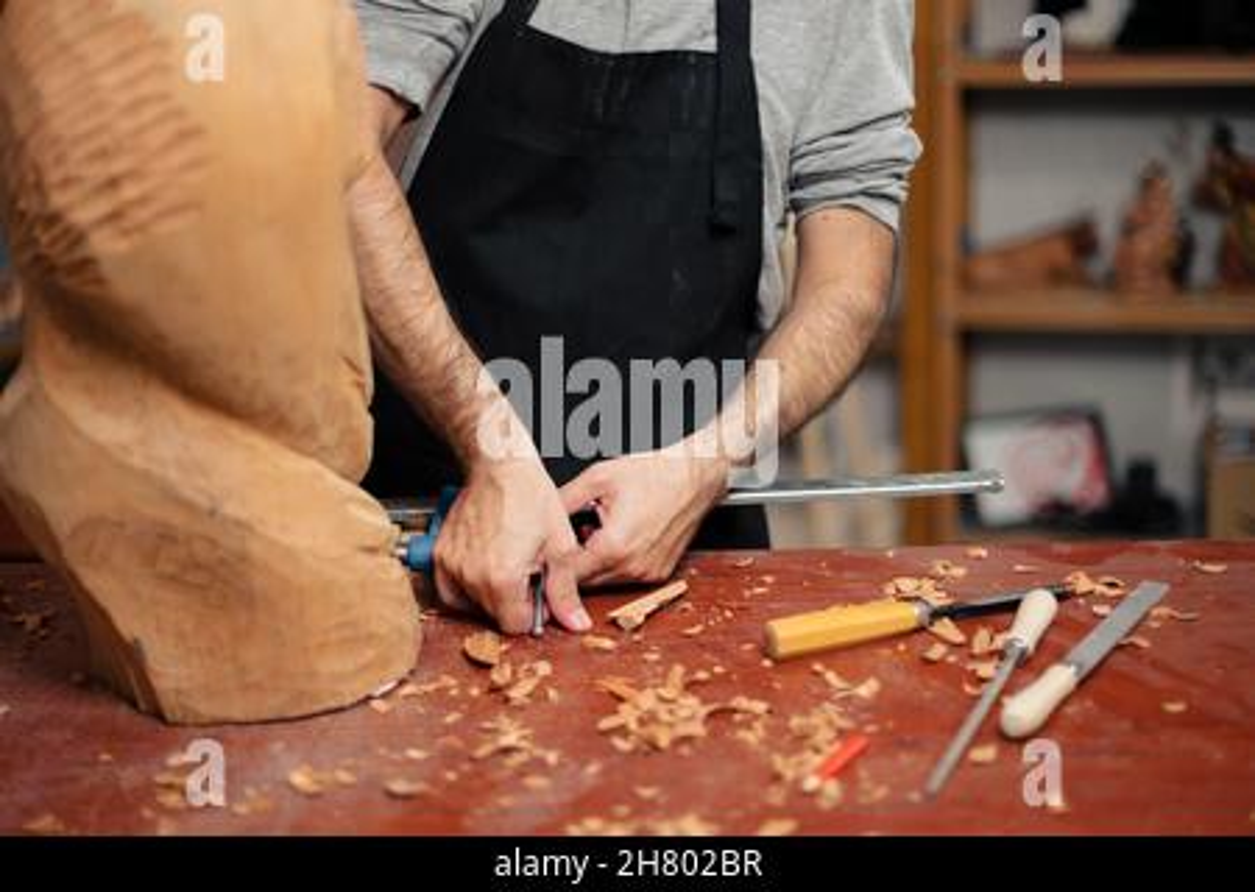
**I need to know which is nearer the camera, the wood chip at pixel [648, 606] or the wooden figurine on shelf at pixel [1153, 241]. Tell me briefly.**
Closer: the wood chip

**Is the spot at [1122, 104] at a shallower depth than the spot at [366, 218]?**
no

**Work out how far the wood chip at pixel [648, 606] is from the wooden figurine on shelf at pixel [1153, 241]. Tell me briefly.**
Roughly 1.56m in a straight line.

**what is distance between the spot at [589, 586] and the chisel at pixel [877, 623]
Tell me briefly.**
Around 0.24m.

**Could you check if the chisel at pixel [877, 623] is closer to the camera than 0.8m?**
no

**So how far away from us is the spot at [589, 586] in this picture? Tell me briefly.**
1.78m.

